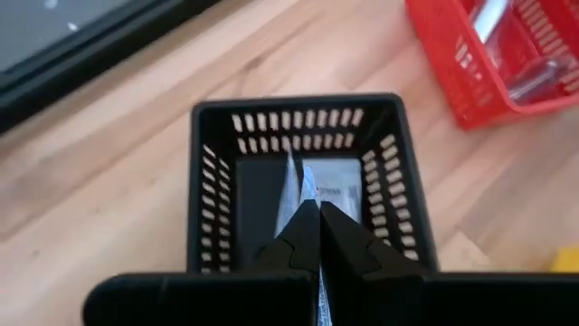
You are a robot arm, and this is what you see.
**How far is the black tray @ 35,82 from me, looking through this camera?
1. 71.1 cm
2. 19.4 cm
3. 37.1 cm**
2

